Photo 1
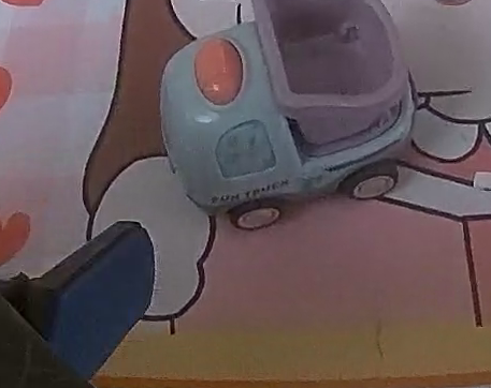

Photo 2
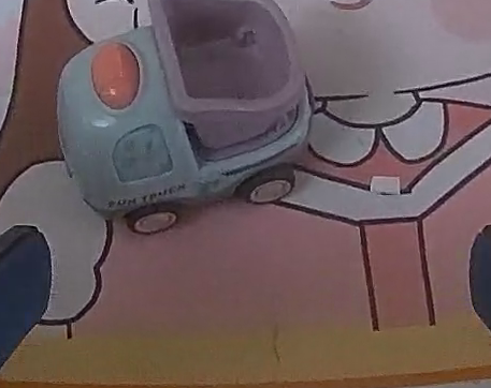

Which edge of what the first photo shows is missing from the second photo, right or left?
left
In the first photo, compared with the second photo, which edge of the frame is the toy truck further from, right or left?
left
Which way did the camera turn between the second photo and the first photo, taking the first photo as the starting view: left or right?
right
